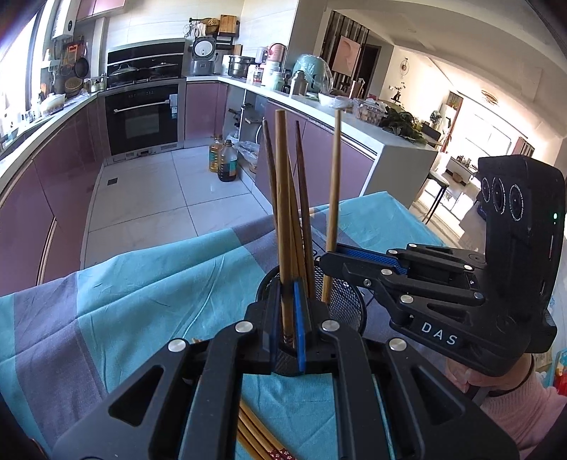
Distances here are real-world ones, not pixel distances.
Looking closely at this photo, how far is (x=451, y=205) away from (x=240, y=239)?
4.43 m

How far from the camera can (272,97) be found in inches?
41.19

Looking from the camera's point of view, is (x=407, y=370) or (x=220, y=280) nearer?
(x=407, y=370)

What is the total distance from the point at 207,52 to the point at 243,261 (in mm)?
2462

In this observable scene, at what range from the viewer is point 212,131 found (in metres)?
2.08

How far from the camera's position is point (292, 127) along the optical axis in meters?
1.00

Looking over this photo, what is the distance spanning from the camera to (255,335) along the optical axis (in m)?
0.08

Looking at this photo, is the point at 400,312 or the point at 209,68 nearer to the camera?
the point at 400,312

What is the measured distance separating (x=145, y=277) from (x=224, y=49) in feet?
8.78

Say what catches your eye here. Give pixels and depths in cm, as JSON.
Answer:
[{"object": "blue cloth-covered table", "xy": [141, 283], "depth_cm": 21.3}]

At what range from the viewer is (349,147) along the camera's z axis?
29.04 inches

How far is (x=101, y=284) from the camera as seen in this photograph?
0.19m

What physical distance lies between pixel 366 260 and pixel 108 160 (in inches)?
94.59

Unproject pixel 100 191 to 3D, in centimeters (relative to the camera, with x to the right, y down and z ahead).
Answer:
(-153.5, -30.6, 129.9)

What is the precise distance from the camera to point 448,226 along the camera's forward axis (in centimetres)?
272.3

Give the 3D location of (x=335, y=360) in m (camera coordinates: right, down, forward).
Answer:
(0.017, 0.045, 0.064)

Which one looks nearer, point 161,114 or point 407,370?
point 407,370

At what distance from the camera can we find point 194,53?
157.4 cm
